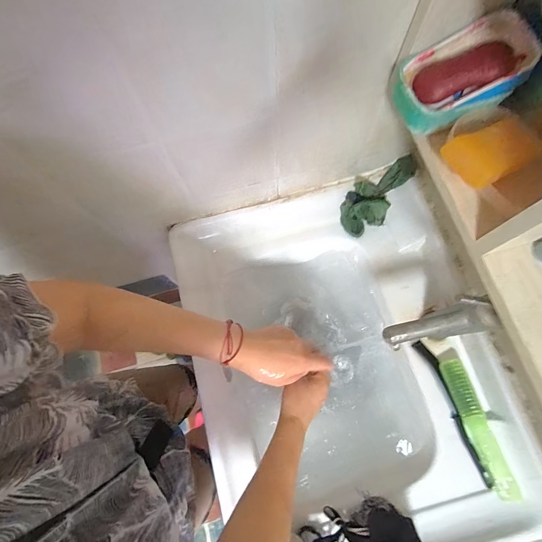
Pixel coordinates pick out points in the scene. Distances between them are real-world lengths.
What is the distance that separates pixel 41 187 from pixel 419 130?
0.468 metres

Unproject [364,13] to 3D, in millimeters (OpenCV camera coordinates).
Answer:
(92, -254, 317)

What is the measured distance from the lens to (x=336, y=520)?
0.477 metres

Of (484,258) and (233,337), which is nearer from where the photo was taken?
(484,258)

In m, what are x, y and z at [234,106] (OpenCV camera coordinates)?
(-0.044, -0.196, 0.383)

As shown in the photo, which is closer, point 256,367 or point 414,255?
point 256,367

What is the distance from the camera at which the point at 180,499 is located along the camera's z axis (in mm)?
431

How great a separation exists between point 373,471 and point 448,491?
0.359 feet

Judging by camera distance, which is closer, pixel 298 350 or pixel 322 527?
pixel 298 350

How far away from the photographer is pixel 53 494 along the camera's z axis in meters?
0.225

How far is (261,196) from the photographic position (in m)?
0.591

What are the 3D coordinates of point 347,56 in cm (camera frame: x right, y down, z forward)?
(8.6, -23.9, 35.7)

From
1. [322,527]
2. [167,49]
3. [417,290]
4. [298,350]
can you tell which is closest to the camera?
[167,49]

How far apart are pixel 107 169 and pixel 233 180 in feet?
0.605

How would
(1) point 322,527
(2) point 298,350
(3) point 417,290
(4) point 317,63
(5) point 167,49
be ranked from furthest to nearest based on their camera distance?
(3) point 417,290 → (1) point 322,527 → (2) point 298,350 → (4) point 317,63 → (5) point 167,49

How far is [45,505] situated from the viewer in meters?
0.217

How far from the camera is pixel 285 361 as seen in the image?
15.98 inches

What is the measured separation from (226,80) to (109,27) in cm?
11.8

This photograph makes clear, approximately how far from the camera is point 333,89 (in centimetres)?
39.4

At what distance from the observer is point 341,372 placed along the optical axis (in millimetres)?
588

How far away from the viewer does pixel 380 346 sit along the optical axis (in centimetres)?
60.3

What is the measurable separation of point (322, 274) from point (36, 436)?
0.492 meters

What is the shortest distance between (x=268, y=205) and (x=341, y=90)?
24.6 cm
